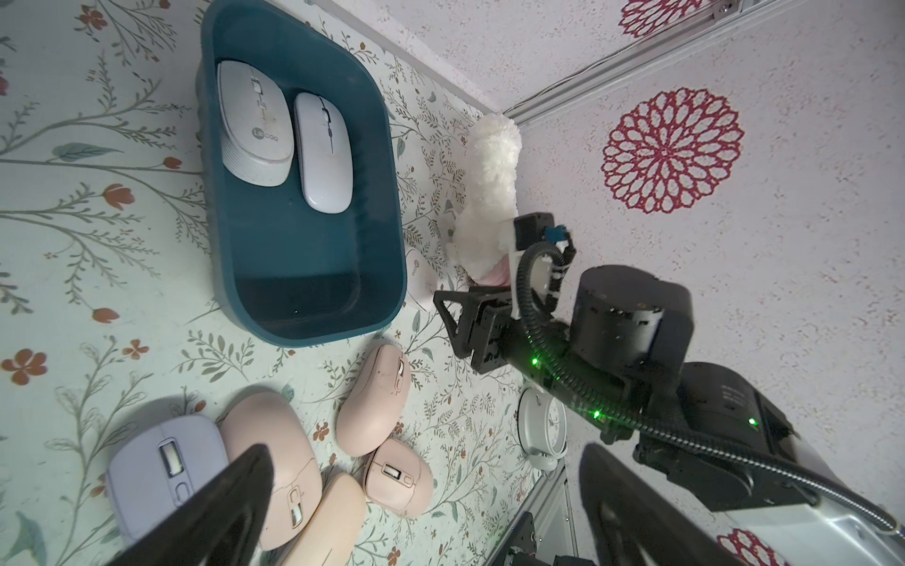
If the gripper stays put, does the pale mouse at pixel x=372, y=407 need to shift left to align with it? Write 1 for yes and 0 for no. 0
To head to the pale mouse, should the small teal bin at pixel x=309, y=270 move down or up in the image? down
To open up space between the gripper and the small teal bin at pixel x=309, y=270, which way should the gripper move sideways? right
